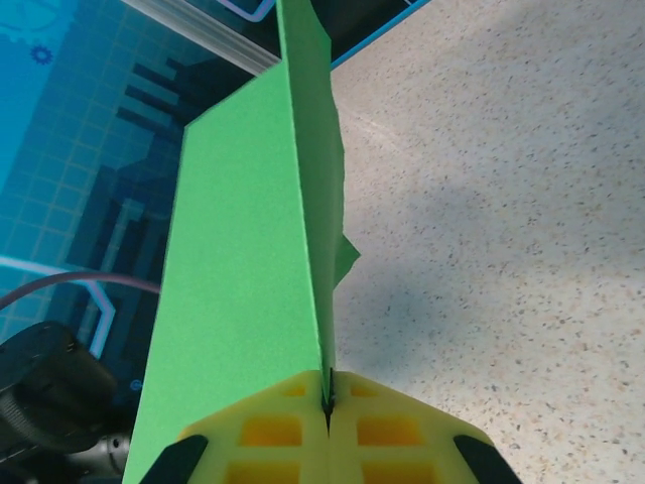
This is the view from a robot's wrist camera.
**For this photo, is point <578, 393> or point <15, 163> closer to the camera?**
Point <578, 393>

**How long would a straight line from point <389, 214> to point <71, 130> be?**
About 55.4 cm

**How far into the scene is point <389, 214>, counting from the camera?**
About 44.8 cm

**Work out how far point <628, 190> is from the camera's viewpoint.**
About 24.8 cm

